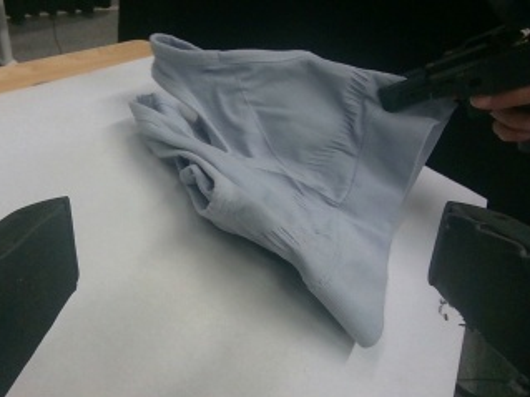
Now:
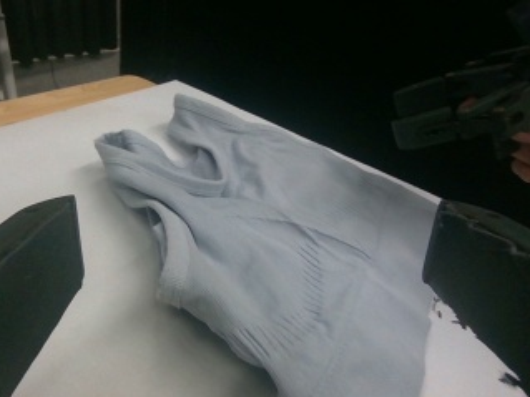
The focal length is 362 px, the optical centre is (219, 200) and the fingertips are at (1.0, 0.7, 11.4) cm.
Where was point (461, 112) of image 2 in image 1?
[432, 78]
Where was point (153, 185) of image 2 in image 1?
[181, 140]
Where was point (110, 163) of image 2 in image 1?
[142, 120]
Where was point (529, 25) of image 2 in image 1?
[504, 6]
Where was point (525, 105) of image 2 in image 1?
[483, 72]
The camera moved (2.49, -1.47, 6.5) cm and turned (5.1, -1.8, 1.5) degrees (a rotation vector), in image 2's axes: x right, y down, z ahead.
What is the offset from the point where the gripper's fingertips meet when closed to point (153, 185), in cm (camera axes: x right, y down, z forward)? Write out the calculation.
Same point in image 1: (181, 140)
Lens distortion: small
Without the rotation = (181, 140) rotated by (-5.1, 1.8, -1.5) degrees = (192, 174)
Disparity in x = 192 − 153 = 39 px
Pixels from centre = 192 − 219 = -27 px
Depth = (focal length × move right − pixels from centre × move ahead) / disparity = (362 × 2.49 − (-27) × 6.5) / 39 = (901.38 − (-175.5)) / 39 = 1076.88 / 39 = 27.6 cm
Right of the camera = (x − centre x) × depth / focal length = (153 − 219) × 27.6 / 362 = -5.0 cm
Down from the camera = (y − centre y) × depth / focal length = (185 − 200) × 27.6 / 362 = -1.1 cm
Offset = (right, down, depth) − fingertips = (-5.0, -1.1, 27.6) − (1.0, 0.7, 11.4) = (-6.0, -1.8, 16.2) cm
Is that point where the fingertips would close? no
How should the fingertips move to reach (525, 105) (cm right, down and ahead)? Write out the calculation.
Same point in image 1: (483, 72)
Lens distortion: small
Without the rotation = (483, 72) rotated by (-5.1, 1.8, -1.5) degrees = (490, 98)
Disparity in x = 490 − 525 = -35 px
Pixels from centre = 490 − 219 = 271 px
Depth = (focal length × move right − pixels from centre × move ahead) / disparity = (362 × 2.49 − 271 × 6.5) / (-35) = (901.38 − 1761.5) / (-35) = -860.12 / (-35) = 24.6 cm
Right of the camera ≈ 21.1 cm
Down from the camera ≈ -6.5 cm
Offset = (right, down, depth) − fingertips = (21.1, -6.5, 24.6) − (1.0, 0.7, 11.4) = (20.1, -7.2, 13.2) cm
Is that point where the fingertips would close? no
